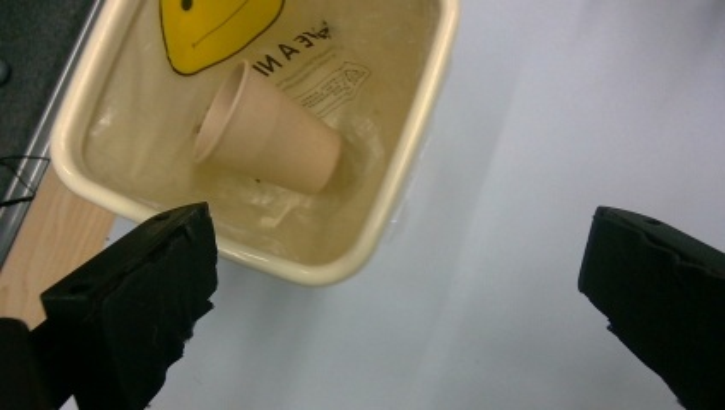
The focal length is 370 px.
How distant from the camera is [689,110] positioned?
29.3cm

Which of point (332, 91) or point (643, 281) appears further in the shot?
point (332, 91)

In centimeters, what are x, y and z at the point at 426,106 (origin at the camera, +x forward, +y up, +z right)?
(15.8, 4.2, 2.7)

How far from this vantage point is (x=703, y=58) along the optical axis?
0.973 feet

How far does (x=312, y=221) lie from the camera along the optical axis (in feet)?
0.952

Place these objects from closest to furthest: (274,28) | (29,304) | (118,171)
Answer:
(118,171), (274,28), (29,304)

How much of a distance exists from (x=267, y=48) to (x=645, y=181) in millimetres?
305

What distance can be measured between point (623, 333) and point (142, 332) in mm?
96

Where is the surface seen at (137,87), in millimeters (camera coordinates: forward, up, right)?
(198, 63, -121)

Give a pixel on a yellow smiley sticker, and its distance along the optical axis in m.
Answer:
(218, 29), 0.232 m

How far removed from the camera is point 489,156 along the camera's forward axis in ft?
0.986

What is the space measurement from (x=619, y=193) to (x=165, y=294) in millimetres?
327

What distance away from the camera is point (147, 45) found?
0.196 metres

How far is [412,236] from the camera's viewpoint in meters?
0.298

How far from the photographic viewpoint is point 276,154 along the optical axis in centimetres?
23.2

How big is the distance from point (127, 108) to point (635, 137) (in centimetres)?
35.7

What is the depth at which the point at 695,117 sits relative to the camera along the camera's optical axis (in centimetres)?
29.3

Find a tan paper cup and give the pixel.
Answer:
[269, 134]

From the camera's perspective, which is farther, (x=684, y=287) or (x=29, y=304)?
(x=29, y=304)
